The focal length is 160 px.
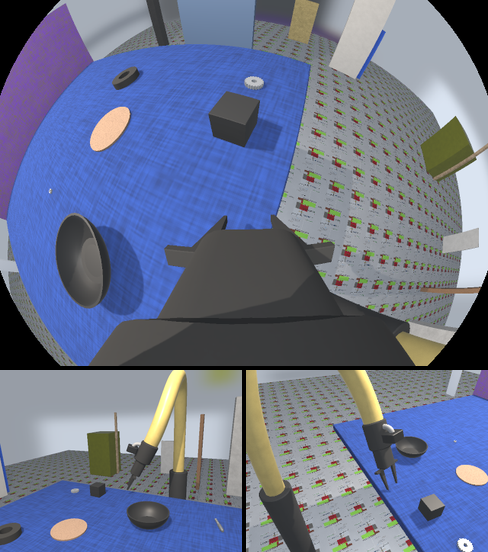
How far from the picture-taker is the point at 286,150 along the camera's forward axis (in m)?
0.202

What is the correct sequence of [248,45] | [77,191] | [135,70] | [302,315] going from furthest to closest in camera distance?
[248,45], [135,70], [77,191], [302,315]

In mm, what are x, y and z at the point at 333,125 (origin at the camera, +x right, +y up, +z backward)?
(812, 515, -1246)

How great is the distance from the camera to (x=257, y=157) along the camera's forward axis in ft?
0.643

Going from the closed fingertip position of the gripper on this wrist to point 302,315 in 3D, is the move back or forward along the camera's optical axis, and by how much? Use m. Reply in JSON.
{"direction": "back", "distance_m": 0.121}

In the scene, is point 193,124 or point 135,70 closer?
point 193,124

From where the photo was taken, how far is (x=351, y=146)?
3.869ft

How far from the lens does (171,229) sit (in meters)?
0.162

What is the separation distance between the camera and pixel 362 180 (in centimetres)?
107.2

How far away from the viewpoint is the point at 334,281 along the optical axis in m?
0.814

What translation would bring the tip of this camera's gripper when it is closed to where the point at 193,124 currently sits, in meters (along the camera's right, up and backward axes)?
(-0.076, 0.117, -0.068)

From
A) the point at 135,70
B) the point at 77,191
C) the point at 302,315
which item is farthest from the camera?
the point at 135,70

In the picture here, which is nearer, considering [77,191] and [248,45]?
[77,191]

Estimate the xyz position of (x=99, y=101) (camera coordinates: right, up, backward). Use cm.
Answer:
(-35.7, 19.9, -24.5)

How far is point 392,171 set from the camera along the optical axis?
1124 millimetres

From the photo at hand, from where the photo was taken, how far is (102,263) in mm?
107

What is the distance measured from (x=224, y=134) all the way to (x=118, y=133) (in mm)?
188

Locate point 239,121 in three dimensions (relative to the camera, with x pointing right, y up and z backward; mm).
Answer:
(-4, 65, -160)

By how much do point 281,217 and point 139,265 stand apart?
89.6cm

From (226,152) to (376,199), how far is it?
140.8 cm

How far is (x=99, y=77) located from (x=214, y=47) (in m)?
0.409

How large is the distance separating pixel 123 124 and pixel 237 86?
0.687 feet

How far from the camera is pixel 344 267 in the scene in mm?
846

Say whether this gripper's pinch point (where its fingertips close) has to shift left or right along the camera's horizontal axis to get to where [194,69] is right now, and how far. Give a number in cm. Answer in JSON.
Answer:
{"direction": "left", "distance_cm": 10.7}

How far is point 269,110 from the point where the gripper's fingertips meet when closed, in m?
0.167

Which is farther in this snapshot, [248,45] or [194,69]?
[248,45]

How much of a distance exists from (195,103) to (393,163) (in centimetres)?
187.7
